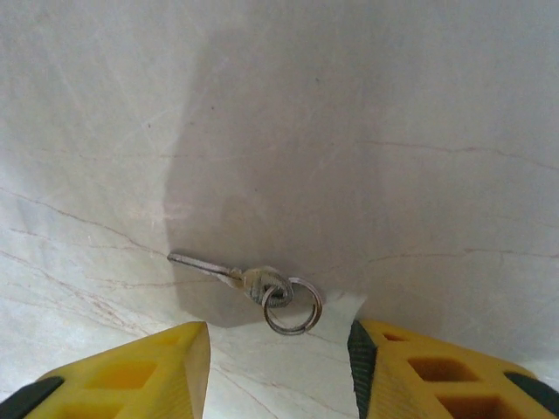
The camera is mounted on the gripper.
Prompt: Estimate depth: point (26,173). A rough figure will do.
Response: The z-distance from the camera to point (26,173) is 3 in.

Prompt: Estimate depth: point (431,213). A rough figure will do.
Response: The z-distance from the camera to point (431,213) is 3 in.

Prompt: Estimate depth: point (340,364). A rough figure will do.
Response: The z-distance from the camera to point (340,364) is 4 in.

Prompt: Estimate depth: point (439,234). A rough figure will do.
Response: The z-distance from the camera to point (439,234) is 3 in.

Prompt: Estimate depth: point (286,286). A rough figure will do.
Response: The z-distance from the camera to point (286,286) is 3 in.

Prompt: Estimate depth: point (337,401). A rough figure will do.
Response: The z-distance from the camera to point (337,401) is 4 in.

